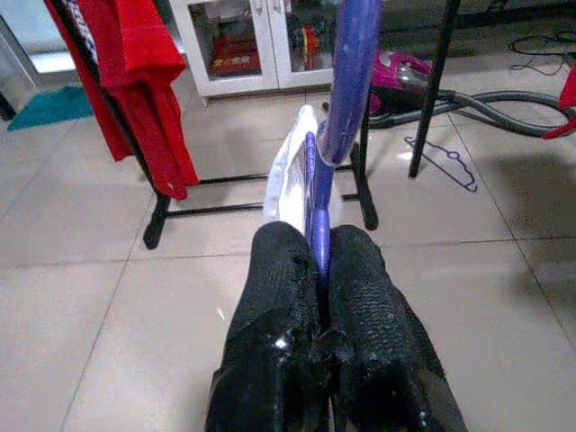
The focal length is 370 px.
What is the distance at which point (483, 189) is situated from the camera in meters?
1.052

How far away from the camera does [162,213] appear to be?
3.673 ft

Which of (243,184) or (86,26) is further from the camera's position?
(243,184)

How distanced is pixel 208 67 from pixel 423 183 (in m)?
0.959

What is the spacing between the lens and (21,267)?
1.074 meters

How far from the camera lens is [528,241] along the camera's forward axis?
3.021ft

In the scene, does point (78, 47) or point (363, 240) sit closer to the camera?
point (363, 240)

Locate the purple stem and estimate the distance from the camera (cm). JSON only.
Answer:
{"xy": [346, 81], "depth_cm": 5.9}

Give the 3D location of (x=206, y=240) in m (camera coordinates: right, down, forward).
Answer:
(-0.233, 0.080, 1.054)

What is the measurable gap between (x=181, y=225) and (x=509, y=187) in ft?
3.207

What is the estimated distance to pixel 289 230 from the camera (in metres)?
0.082

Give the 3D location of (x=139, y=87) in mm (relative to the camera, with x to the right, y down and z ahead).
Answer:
(-312, -266, 763)

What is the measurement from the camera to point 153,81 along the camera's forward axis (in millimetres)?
738

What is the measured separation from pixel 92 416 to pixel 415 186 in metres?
1.016

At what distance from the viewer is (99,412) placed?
790 millimetres

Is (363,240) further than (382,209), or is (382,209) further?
(382,209)

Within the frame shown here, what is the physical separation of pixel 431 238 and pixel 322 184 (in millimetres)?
962

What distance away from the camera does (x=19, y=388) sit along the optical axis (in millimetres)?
849
